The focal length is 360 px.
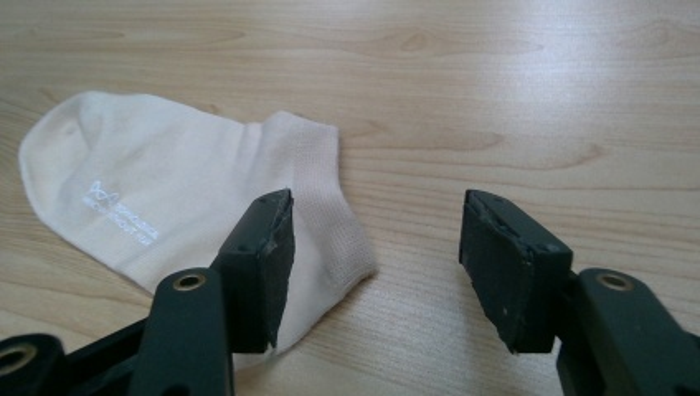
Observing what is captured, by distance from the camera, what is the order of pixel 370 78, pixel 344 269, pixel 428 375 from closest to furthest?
pixel 428 375, pixel 344 269, pixel 370 78

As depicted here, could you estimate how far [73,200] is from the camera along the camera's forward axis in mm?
164

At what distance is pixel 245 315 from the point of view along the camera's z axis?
7.0 centimetres

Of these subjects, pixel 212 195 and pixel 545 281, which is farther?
pixel 212 195

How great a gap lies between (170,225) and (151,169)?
37 mm

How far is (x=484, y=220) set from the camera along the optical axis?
0.270 ft

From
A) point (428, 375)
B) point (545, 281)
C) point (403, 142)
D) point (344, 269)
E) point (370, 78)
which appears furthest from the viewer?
point (370, 78)

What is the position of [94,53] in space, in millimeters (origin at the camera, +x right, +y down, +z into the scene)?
(-171, -97, 239)

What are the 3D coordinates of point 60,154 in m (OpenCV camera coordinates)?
(-0.147, -0.022, 0.181)

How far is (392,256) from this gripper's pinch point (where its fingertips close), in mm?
17

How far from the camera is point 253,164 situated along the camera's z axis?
0.507 ft

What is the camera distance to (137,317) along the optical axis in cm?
12.2

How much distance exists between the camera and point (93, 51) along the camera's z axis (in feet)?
0.79

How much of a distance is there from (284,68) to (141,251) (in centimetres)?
11.3

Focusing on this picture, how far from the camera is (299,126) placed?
0.16 meters

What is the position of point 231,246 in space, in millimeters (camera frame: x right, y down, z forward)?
(-23, 10, 70)

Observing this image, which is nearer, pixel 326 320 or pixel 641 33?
pixel 326 320

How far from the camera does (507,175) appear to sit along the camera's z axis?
5.06 inches

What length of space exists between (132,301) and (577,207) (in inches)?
6.22

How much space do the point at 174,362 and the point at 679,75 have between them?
189mm

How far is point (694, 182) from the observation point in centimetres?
11.4

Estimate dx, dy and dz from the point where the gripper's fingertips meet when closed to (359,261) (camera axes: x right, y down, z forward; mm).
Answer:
(-6, 15, 9)

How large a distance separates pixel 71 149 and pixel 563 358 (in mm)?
221

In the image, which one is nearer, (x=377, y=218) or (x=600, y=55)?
(x=377, y=218)

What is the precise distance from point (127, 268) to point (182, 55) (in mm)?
139

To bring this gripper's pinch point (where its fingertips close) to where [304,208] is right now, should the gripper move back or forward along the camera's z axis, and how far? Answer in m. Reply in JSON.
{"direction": "forward", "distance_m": 0.023}

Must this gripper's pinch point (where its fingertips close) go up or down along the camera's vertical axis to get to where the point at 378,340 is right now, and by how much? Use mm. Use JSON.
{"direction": "down", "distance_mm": 36}
